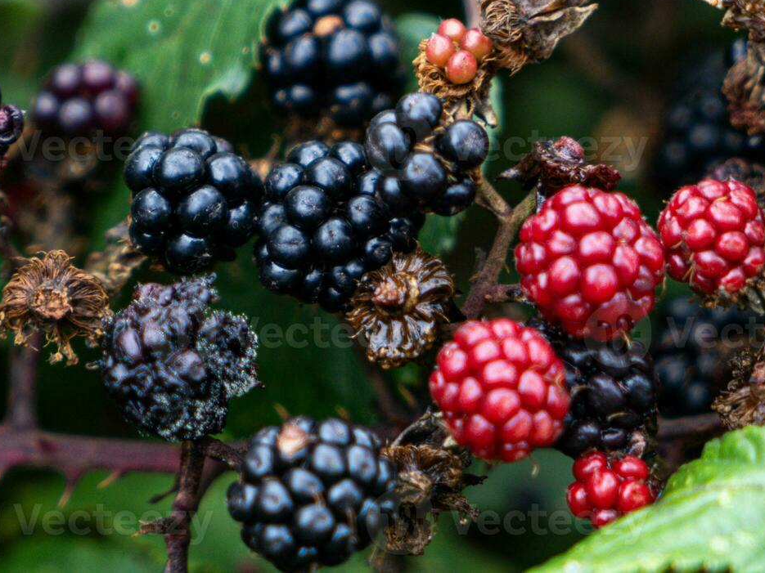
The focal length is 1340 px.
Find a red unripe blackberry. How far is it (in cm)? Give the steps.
Pixel: (590, 261)
Edges: (550, 198), (632, 327)
Size in the image = √((632 - 550)² + (327 - 198)²) = 153 px
Real size ≈ 1.5 cm
Depth = focal length · real size / size in the image = 1340 · 1.5 / 153 = 13.1 cm
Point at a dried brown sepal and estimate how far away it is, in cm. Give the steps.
Pixel: (560, 167)
Edges: (499, 176), (621, 173)
Size in the image = √((621 - 499)² + (176 - 173)²) = 122 px
Real size ≈ 1.3 cm
Depth = focal length · real size / size in the image = 1340 · 1.3 / 122 = 14.3 cm
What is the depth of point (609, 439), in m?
0.14
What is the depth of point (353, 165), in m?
0.14
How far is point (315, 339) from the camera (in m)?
0.17
